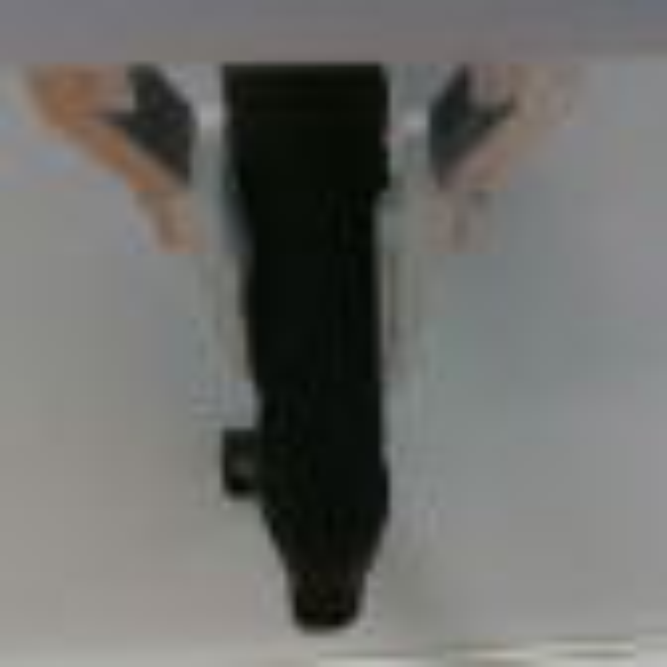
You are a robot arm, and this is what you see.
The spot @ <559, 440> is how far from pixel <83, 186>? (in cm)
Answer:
20.7 centimetres
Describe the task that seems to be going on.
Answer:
A gripper seems to be grasping or closing around a long dark object.
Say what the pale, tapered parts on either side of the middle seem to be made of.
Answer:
Probably plastic
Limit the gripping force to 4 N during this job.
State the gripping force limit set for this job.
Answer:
4 N
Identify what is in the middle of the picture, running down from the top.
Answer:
It is a long, black object that narrows toward its lower end, though its exact identity is unclear.
